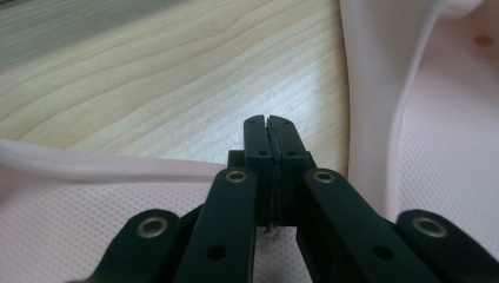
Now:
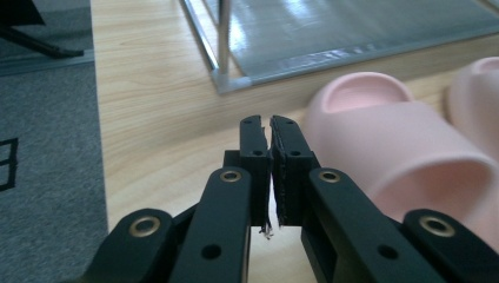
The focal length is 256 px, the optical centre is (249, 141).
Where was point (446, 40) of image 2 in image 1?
out of view
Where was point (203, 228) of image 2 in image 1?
on the gripper
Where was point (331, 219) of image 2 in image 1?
on the gripper
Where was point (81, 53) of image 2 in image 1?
out of view
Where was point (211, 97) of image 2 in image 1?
out of view
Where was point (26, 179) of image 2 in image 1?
out of view
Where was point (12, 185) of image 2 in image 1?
out of view
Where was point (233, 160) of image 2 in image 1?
on the gripper
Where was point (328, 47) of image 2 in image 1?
out of view
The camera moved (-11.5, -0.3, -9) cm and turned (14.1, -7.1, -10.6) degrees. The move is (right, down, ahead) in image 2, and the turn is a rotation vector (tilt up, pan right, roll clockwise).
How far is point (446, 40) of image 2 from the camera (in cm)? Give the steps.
In image 1: out of view, so can't triangulate
Estimated depth: about 34.2 cm
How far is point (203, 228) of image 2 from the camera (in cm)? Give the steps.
In image 1: it moves with the camera, so can't triangulate
Estimated depth: about 5.6 cm
